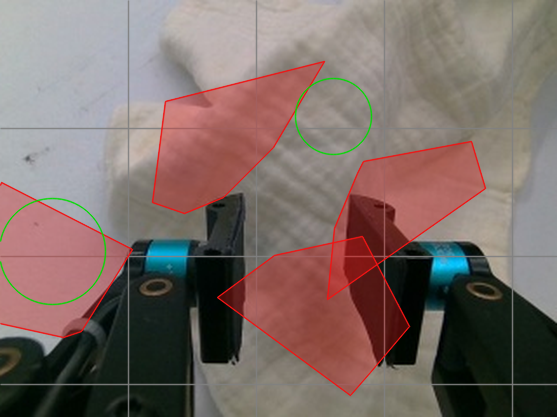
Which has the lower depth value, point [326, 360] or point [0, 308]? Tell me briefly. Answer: Point [326, 360], by the look of it.
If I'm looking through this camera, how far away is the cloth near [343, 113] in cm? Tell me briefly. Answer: Looks like 13.2 cm.
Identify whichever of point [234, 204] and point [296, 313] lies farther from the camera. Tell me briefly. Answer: Probably point [296, 313].
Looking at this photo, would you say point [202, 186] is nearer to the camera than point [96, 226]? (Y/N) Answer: Y
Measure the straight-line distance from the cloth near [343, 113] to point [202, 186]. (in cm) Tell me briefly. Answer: approx 5.5 cm
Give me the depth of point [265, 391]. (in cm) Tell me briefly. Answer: Roughly 11.9 cm from the viewpoint.
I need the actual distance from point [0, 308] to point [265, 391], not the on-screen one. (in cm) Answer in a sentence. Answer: My estimate is 11.1 cm.
